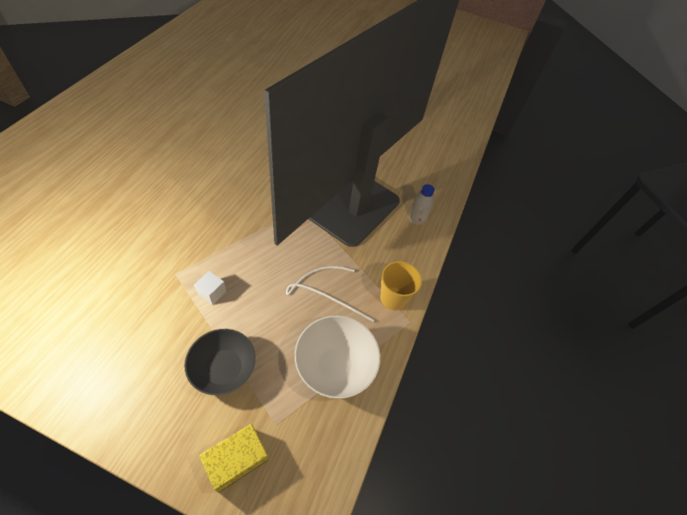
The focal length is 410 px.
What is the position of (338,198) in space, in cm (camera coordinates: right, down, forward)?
(-1.2, -15.3, 107.1)

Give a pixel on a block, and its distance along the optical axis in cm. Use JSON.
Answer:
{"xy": [210, 287], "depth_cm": 85.3}

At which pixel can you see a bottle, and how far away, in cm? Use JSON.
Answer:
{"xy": [422, 205], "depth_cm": 100.3}

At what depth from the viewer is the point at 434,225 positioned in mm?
1066

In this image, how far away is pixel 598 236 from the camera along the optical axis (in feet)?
6.332

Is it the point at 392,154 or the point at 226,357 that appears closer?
the point at 226,357

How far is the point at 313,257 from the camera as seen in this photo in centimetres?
97.3

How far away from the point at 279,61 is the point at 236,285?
2.916ft

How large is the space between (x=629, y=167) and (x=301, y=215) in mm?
2183

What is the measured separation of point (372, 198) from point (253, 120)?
449mm

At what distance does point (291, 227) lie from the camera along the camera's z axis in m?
0.837

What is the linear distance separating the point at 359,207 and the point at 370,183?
0.068m

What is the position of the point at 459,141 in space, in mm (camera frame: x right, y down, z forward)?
(354, -357, 1267)

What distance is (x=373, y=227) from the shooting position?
3.376 feet

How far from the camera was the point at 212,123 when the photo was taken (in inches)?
47.34

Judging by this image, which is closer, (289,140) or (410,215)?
(289,140)

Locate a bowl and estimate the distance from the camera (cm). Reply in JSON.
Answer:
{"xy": [220, 361], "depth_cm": 80.7}

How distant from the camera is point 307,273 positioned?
939 millimetres

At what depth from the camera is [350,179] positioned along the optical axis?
945mm

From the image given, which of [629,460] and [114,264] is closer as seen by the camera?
[114,264]
